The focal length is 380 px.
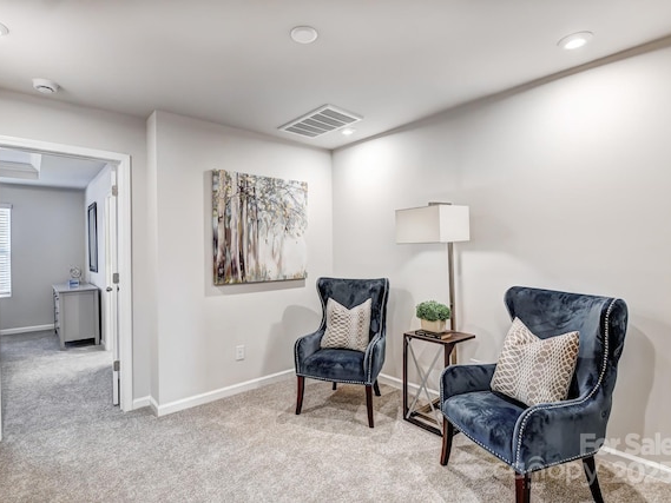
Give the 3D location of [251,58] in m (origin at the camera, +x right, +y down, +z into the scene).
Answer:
(-0.50, -1.15, 2.21)

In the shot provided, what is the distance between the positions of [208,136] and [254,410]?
2.36 meters

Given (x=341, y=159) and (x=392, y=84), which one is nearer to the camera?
(x=392, y=84)

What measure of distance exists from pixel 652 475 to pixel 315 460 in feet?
6.26

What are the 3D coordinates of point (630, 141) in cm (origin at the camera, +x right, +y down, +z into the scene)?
(171, -64, 224)

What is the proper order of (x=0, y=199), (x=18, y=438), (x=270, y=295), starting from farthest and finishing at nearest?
1. (x=0, y=199)
2. (x=270, y=295)
3. (x=18, y=438)

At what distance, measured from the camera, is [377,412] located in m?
2.99

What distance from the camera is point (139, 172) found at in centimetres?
310

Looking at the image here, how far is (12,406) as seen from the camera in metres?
3.07

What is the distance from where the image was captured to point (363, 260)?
3882 mm

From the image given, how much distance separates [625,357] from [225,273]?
291 cm

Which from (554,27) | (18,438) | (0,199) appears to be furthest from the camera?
(0,199)

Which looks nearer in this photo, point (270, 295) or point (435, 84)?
point (435, 84)

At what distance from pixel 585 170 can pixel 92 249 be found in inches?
252

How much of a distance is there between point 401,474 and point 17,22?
10.2ft

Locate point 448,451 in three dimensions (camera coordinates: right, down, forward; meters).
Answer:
(0.67, 1.20, 2.26)

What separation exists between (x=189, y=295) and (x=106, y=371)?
1.83m

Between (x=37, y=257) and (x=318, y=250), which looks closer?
(x=318, y=250)

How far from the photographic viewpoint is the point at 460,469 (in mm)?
2227

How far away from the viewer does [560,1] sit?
5.82 ft

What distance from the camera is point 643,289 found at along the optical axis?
2.20 metres

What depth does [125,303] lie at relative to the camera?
303 cm

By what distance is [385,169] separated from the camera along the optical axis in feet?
11.9
